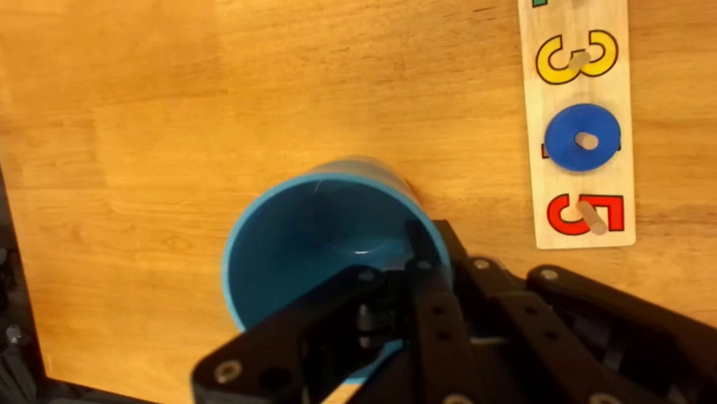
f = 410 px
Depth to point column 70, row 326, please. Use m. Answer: 0.469 meters.
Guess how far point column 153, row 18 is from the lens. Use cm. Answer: 34.4 centimeters.
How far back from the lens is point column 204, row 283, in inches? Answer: 15.2 inches.
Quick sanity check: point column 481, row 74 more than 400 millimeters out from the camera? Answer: No.
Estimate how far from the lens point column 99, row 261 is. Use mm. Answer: 429 millimeters.
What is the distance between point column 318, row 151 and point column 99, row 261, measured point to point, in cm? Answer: 28.3 centimeters.
